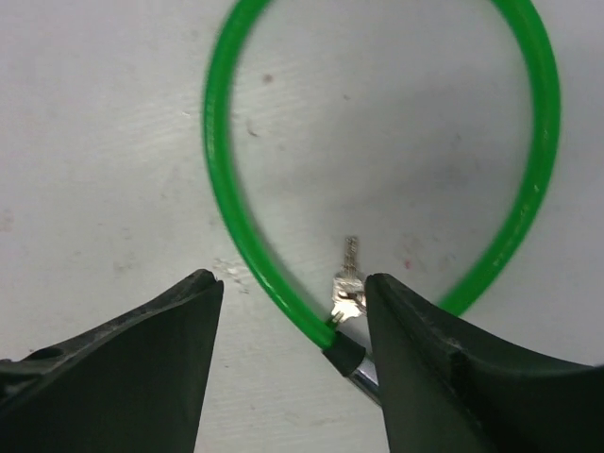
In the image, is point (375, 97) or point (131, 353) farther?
point (375, 97)

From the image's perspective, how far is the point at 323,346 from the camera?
242 millimetres

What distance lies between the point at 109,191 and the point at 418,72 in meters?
0.188

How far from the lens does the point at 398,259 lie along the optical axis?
0.240m

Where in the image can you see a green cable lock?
[227, 170]

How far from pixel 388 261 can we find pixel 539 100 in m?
0.115

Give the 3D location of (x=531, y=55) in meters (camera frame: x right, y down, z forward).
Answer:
(0.113, -0.084, 0.200)

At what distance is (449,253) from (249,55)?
0.156 m

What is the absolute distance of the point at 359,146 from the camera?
0.225m

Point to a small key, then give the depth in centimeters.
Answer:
(347, 283), 24.6 centimeters

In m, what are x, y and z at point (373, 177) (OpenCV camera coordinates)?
(0.040, -0.027, 0.229)

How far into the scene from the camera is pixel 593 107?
0.687ft

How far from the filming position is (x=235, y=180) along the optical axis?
236 millimetres

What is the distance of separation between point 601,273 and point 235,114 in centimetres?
22.5

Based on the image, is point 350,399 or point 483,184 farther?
point 350,399

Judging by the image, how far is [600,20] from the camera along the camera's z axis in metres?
0.199

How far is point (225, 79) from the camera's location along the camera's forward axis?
0.215 metres

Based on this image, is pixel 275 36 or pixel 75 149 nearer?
pixel 275 36

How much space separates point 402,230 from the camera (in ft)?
0.771
